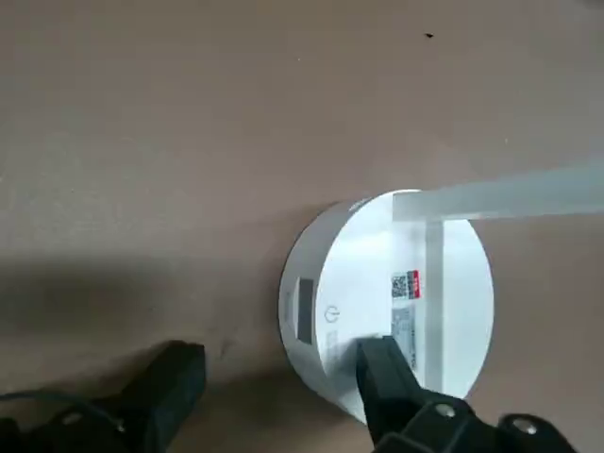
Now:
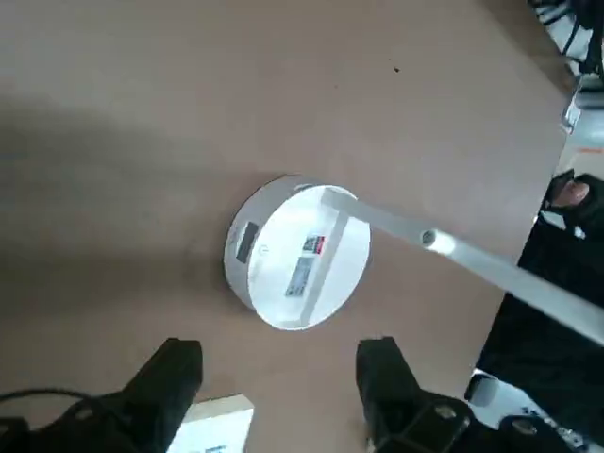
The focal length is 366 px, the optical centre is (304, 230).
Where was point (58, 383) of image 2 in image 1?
out of view
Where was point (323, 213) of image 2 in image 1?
[403, 236]
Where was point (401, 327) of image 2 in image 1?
[574, 373]
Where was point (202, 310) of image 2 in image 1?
[277, 431]
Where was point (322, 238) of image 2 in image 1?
[415, 273]
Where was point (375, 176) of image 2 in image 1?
[453, 173]
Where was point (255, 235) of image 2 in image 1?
[312, 295]
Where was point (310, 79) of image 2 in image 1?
[323, 74]
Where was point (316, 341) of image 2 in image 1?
hidden
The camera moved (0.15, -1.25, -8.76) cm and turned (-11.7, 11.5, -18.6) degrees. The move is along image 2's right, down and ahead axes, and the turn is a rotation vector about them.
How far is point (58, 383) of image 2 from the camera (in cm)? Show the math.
Same point in image 1: out of view, so can't triangulate
Depth ≈ 22.6 cm
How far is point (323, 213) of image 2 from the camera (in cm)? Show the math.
Same point in image 1: (403, 236)
Lens distortion: small
Without the rotation = (403, 236) rotated by (11.7, -11.5, 18.6) degrees = (334, 182)
Disparity in y = 182 − 213 = -31 px
Pixels from centre = 182 − 230 = -48 px
Depth = (focal length × move down − pixels from centre × move ahead) ÷ disparity = (366 × (-1.25) − (-48) × (-8.76)) ÷ (-31) = (-457.5 − 420.48) ÷ (-31) = -877.98 ÷ (-31) = 28.3 cm
